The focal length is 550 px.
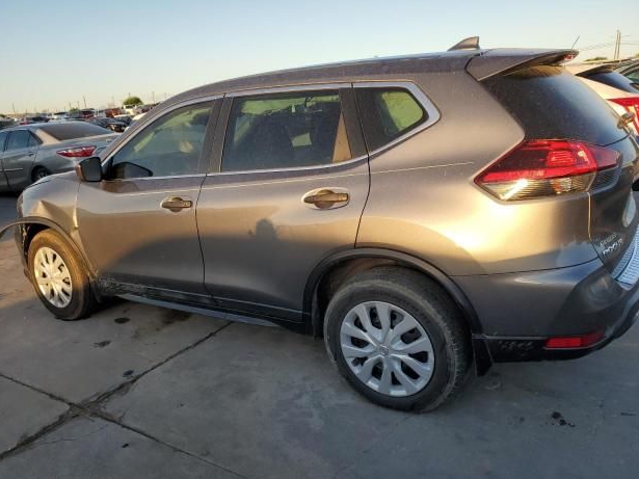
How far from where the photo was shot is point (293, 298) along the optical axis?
9.91 feet

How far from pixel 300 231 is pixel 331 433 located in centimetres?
102

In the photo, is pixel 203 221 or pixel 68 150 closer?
pixel 203 221

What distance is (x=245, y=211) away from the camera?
301 cm

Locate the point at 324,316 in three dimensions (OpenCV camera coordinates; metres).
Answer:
(0.03, 0.42, 3.00)

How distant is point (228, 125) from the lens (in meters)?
3.25

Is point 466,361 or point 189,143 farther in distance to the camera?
point 189,143

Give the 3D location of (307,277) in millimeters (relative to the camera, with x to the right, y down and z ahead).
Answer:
(-66, 203, 2912)

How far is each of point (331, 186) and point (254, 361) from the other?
1.37m

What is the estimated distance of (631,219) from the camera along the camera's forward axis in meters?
2.77

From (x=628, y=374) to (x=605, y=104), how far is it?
4.81ft

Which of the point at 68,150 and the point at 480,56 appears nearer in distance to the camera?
the point at 480,56

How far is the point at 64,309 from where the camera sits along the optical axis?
14.0 ft

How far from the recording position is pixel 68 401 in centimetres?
315

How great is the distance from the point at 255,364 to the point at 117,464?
106 cm

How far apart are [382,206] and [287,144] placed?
0.76 metres

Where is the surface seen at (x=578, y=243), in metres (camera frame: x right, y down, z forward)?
(1.08, 0.02, 2.29)

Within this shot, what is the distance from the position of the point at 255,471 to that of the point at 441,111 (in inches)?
72.1

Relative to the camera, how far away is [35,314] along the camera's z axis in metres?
4.54

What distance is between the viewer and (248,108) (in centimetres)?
321

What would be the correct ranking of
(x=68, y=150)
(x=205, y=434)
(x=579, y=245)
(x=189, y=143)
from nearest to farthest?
1. (x=579, y=245)
2. (x=205, y=434)
3. (x=189, y=143)
4. (x=68, y=150)

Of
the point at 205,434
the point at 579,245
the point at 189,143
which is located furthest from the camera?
the point at 189,143

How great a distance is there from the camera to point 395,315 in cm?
268
